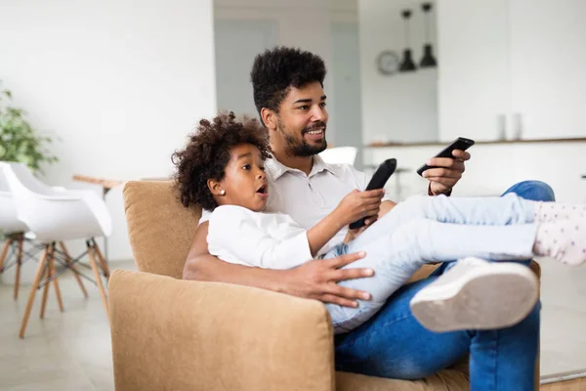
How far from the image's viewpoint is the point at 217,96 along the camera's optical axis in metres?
8.79

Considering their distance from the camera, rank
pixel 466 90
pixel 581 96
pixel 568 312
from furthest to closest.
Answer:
pixel 466 90
pixel 581 96
pixel 568 312

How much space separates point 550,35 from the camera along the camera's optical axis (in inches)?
273

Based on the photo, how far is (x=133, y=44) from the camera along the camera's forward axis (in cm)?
665

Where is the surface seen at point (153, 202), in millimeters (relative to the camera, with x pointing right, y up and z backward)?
(-383, -20, -1957)

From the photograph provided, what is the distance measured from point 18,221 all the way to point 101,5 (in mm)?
2704

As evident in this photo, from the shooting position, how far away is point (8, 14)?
6246 mm

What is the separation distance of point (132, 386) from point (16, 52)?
17.3 feet

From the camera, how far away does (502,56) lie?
25.5 ft

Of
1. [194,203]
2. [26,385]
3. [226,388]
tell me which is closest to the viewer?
[226,388]

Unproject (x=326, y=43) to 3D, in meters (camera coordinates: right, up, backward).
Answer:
(0.45, 2.02, -9.48)

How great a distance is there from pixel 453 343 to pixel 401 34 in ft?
30.9

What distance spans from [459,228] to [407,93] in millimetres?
9298

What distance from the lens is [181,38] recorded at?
6824mm

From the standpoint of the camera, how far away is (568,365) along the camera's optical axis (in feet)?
9.55

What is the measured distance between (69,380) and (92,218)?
132 centimetres

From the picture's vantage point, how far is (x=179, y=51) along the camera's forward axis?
22.4 ft

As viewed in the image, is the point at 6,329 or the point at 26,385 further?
the point at 6,329

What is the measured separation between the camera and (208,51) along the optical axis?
6.92 m

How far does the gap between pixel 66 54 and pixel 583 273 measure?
4707 millimetres

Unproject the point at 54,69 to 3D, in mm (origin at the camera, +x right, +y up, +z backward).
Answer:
(-2146, 1128, -6395)

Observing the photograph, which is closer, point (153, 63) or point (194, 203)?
point (194, 203)
